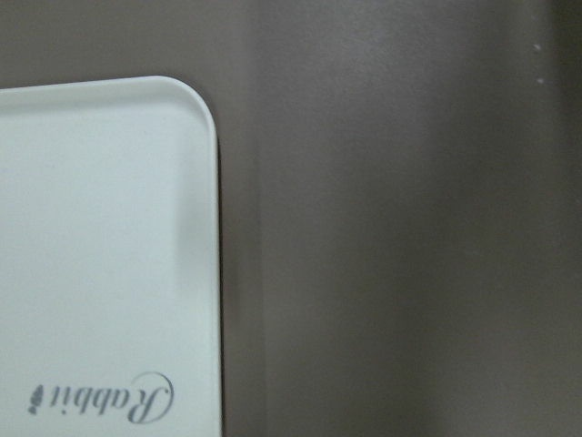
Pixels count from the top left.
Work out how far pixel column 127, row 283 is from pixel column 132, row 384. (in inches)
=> About 2.2 in.
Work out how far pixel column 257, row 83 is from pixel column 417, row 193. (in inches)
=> About 4.1 in.
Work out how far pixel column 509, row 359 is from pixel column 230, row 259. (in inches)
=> About 5.9 in.
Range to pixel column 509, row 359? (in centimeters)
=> About 20.5 cm.
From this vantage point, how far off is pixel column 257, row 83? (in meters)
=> About 0.230 m.
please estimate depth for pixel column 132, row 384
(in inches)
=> About 9.2 in.
